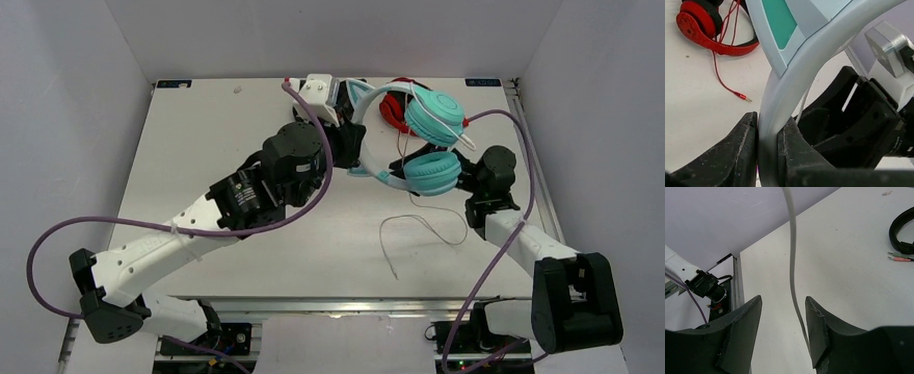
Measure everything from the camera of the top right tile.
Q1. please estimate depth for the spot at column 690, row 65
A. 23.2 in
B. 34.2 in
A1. A

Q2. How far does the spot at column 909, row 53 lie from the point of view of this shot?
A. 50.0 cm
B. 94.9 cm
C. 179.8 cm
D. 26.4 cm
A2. D

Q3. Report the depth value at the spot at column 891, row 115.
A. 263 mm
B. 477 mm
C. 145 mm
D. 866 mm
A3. A

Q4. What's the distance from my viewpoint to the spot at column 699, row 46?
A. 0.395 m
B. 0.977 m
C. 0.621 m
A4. C

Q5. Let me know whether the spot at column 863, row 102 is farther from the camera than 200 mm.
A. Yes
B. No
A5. A

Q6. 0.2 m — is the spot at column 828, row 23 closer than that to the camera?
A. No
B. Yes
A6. B

